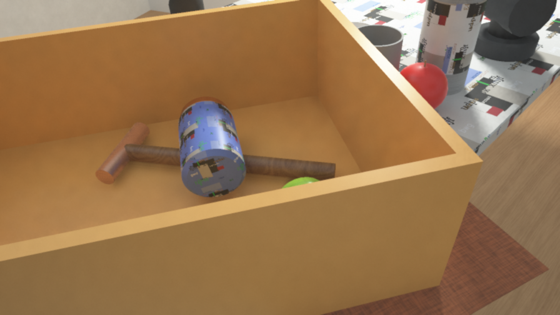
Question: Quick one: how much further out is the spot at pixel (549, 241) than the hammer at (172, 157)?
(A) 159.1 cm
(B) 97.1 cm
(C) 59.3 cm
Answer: B

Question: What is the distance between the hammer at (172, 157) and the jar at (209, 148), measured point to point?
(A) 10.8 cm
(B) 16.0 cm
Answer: A

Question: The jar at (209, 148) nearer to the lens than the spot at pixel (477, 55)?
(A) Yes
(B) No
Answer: A

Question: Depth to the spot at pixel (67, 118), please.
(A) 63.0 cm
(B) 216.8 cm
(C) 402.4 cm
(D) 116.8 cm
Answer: A

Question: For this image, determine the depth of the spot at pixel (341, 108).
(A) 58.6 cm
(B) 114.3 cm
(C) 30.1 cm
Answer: A

